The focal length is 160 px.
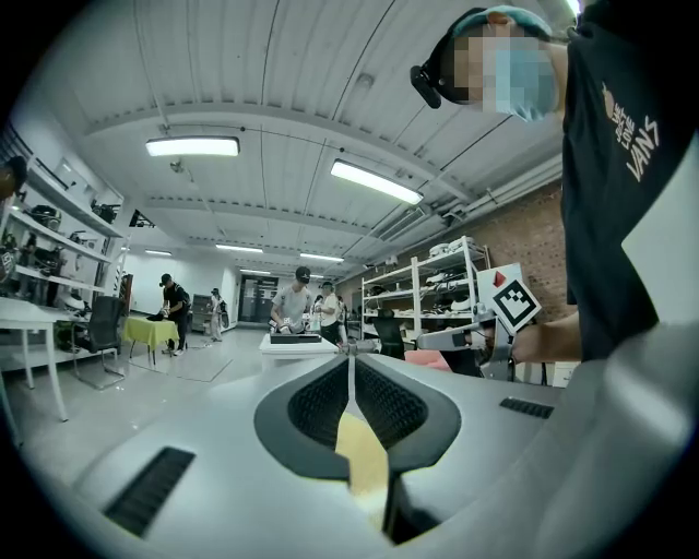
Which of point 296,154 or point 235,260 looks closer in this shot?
point 296,154

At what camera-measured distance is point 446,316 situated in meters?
2.087

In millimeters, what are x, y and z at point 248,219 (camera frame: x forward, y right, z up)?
(3273, -2324, 1252)

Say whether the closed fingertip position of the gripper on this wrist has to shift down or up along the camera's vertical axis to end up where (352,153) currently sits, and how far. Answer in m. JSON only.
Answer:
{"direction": "up", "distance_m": 1.609}

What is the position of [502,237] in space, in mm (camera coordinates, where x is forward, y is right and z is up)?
(1977, 2331, 583)

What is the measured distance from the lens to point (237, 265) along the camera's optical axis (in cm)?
518.1

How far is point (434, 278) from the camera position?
246.5cm

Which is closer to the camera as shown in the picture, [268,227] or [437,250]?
[437,250]

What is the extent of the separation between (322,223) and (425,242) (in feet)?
7.630

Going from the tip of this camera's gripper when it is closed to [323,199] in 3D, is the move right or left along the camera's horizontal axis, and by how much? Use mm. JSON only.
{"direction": "left", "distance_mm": 500}

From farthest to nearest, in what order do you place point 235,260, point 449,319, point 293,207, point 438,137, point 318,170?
point 235,260
point 293,207
point 449,319
point 318,170
point 438,137

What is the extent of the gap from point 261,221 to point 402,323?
12.469ft

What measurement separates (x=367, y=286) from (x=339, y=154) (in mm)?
3726

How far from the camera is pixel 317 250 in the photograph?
16.764 feet

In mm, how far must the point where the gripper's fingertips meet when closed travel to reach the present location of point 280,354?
1241

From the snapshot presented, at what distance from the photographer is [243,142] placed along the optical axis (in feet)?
4.888

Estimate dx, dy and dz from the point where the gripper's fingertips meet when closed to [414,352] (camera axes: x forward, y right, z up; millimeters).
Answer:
(1771, 781, -911)

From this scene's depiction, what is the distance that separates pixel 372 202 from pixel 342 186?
2.244 ft

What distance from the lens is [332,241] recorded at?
4549mm

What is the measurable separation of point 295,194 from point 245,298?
14.707ft

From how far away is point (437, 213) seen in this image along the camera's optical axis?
8.713 ft

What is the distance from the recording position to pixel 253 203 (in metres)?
2.736

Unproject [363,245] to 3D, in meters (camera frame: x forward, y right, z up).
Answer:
(4.636, 0.334, 0.863)

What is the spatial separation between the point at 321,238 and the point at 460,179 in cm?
340.9

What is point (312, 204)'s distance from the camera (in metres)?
2.912

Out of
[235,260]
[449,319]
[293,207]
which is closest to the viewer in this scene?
[449,319]

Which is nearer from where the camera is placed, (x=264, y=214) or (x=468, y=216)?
(x=468, y=216)
